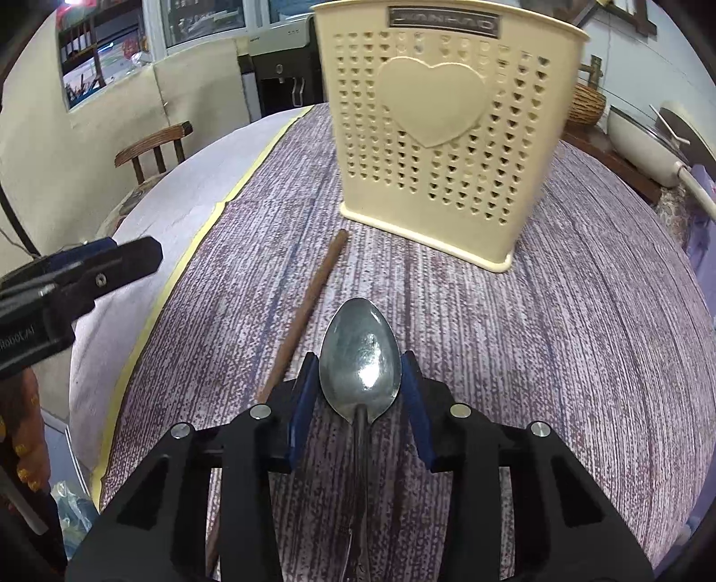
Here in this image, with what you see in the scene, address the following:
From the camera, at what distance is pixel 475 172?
0.416ft

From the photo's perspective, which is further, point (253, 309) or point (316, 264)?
point (316, 264)

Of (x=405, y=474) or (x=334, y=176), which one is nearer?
(x=405, y=474)

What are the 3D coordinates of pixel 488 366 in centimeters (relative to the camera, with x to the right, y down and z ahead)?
(6.6, 3.9, 12.4)

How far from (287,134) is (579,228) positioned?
370mm

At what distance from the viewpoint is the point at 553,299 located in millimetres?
147

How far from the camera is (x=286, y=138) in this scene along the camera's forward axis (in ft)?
1.047

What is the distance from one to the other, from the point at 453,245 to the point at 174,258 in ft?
0.691

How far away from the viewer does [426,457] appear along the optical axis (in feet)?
0.224

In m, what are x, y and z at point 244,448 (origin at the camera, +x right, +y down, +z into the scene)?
(-0.031, 0.043, 0.061)

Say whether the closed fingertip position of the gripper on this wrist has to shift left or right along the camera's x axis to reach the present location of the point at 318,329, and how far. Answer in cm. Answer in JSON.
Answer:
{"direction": "left", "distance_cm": 2.2}

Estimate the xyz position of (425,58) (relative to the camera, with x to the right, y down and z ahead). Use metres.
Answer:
(0.031, -0.107, 0.092)

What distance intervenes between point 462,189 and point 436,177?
0.016 meters

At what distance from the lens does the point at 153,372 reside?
0.125 meters

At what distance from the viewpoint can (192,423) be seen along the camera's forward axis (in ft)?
0.354

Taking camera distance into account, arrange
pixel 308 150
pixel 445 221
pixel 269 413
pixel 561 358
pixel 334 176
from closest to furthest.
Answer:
pixel 269 413, pixel 561 358, pixel 445 221, pixel 334 176, pixel 308 150

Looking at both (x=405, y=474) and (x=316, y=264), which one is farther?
(x=316, y=264)

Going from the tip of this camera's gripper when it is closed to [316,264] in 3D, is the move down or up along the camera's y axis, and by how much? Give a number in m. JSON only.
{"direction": "up", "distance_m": 0.052}

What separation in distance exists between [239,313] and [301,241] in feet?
0.220

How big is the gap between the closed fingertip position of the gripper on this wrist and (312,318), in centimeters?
3.8

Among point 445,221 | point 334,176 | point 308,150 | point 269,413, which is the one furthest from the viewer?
point 308,150

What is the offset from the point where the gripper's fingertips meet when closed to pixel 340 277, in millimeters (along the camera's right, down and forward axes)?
(-12, -43, 34)

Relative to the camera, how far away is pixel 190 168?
304 millimetres

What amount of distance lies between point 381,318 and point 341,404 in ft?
0.140

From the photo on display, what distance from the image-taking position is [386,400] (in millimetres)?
110

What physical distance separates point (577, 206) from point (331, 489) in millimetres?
331

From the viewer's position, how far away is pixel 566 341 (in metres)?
0.127
